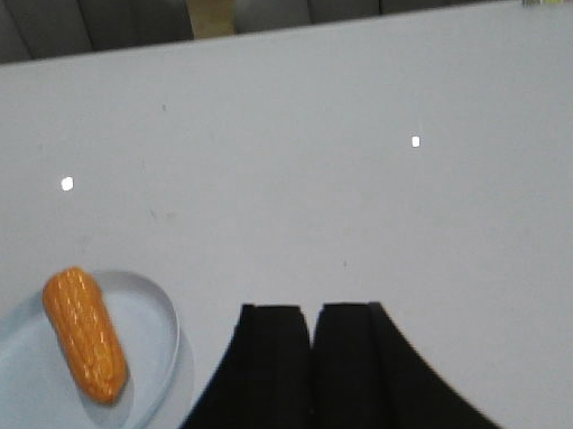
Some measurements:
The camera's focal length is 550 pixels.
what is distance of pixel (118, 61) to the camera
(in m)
0.876 meters
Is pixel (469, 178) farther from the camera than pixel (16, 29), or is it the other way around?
Pixel (16, 29)
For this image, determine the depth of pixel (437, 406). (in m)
0.071 meters
